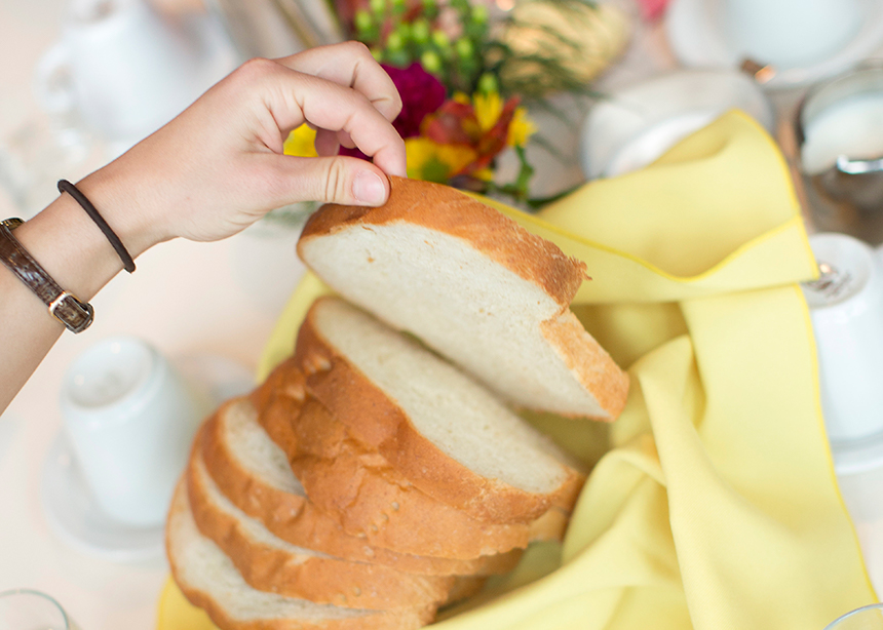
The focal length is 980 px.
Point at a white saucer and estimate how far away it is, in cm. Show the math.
Position in the image: (81, 501)
Edges: (65, 540), (231, 361)
Size in the image = sqrt((231 - 65)^2 + (540 - 361)^2) = 244 px
Real size: about 13.8 cm
Depth = focal length * real size / size in the image = 980 * 13.8 / 244 = 55.4 cm
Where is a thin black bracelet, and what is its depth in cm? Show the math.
Position in the image: (99, 223)
Edges: (64, 180), (133, 270)
Size in the image = sqrt((133 - 64)^2 + (270 - 180)^2) = 113 px
Real size: about 5.0 cm
Depth = focal length * real size / size in the image = 980 * 5.0 / 113 = 43.4 cm
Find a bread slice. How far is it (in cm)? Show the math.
Position in the image: (470, 294)
Edges: (325, 205), (624, 390)
Size in the image = sqrt((624 - 325)^2 + (390 - 205)^2) = 352 px
Real size: about 15.9 cm
Depth = focal length * real size / size in the image = 980 * 15.9 / 352 = 44.3 cm
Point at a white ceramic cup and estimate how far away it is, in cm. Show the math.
Position in the image: (128, 427)
Edges: (116, 337), (143, 525)
Size in the image = sqrt((143 - 116)^2 + (525 - 337)^2) = 190 px
Real size: about 10.1 cm
Depth = focal length * real size / size in the image = 980 * 10.1 / 190 = 52.1 cm
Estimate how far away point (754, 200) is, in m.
0.486
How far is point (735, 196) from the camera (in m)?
0.490
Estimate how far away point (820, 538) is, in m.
0.433
